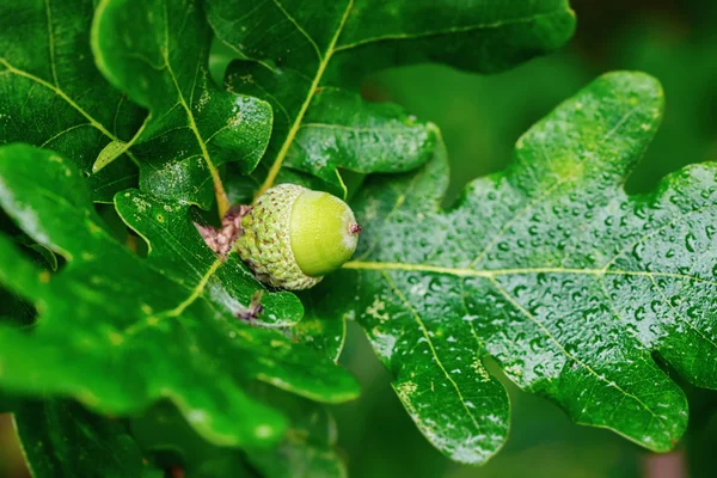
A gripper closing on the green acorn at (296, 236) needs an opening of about 17 millimetres.
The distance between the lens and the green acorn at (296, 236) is 184 millimetres.
